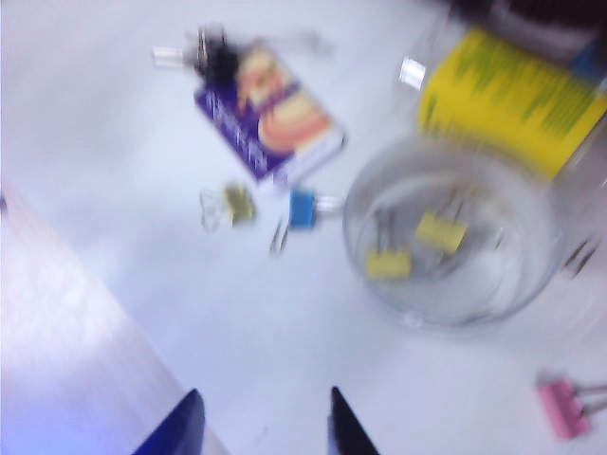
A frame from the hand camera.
(1) Would cropping away the left half of the photo leave the pink clip located at 563,408 in it?
Solution: Yes.
(2) If a plan requires the yellow clip located at 437,231 to be left of the gripper in the camera view, is that requirement met?
Solution: No.
(3) Supposing the image were spun a quarter turn twice, would the pink clip located at 563,408 lie to the left or right of the yellow clip located at 437,231?
Solution: Left.
